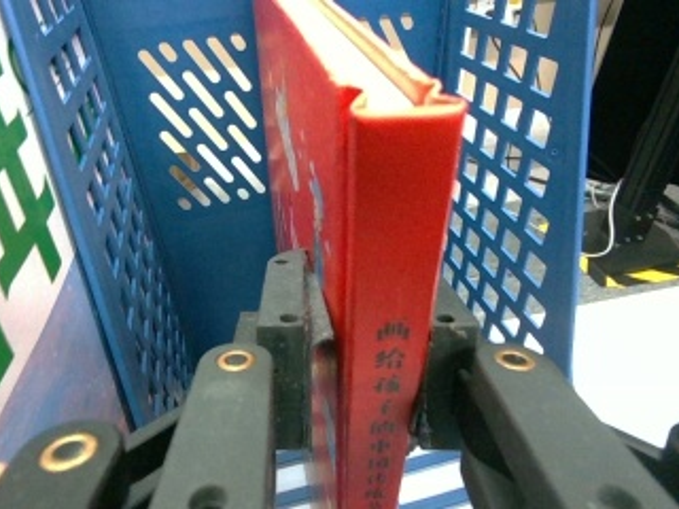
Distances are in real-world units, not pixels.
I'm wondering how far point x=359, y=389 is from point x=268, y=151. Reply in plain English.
The real-world distance between point x=268, y=151 and point x=359, y=389 is approximately 18.1 cm.

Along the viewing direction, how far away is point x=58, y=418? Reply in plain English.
Point x=58, y=418 has a depth from the camera of 10.9 cm.

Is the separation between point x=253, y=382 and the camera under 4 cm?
no

